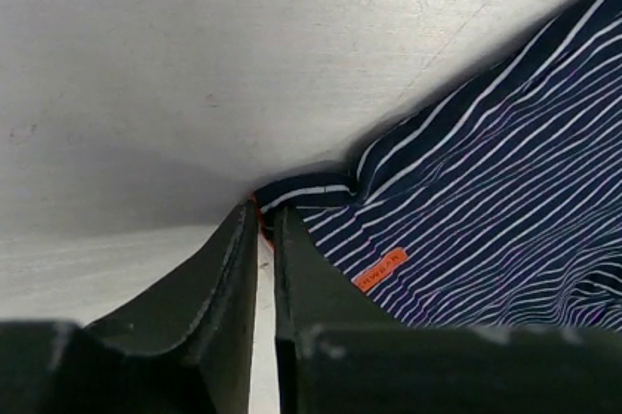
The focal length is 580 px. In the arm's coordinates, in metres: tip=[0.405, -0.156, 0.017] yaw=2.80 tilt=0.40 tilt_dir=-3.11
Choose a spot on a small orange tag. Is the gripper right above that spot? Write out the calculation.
Small orange tag: at (396, 258)
Where the gripper would land: (267, 211)
Error right in the image ≈ 0.042 m
Error up in the image ≈ -0.037 m
Image right, in the arm's axes = (cos(yaw), sin(yaw)) = (cos(2.80), sin(2.80)) = (-0.942, 0.335)
Image up, in the arm's axes = (-sin(yaw), cos(yaw)) = (-0.335, -0.942)
Move = error right * image right + error up * image up = 0.042 * (-0.942, 0.335) + (-0.037) * (-0.335, -0.942) = (-0.027, 0.049) m
Goal = tip + move = (0.405, -0.156) + (-0.027, 0.049) = (0.378, -0.107) m
Distance to move = sqrt((-0.027)^2 + 0.049^2) = 0.056 m
Lined up (within 0.02 m)? 0.056 >= 0.02, so no
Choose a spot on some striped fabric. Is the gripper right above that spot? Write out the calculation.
Striped fabric: at (582, 188)
Where the gripper would land: (267, 211)
Error right in the image ≈ 0.116 m
Error up in the image ≈ -0.034 m, after correcting for the viewing angle (in raw pixels, the point is above the landing spot)
Image right, in the arm's axes = (cos(yaw), sin(yaw)) = (cos(2.80), sin(2.80)) = (-0.942, 0.335)
Image up, in the arm's axes = (-sin(yaw), cos(yaw)) = (-0.335, -0.942)
Move = error right * image right + error up * image up = 0.116 * (-0.942, 0.335) + (-0.034) * (-0.335, -0.942) = (-0.098, 0.071) m
Goal = tip + move = (0.405, -0.156) + (-0.098, 0.071) = (0.307, -0.085) m
Distance to move = sqrt((-0.098)^2 + 0.071^2) = 0.121 m
Lined up (within 0.02 m)? 0.121 >= 0.02, so no
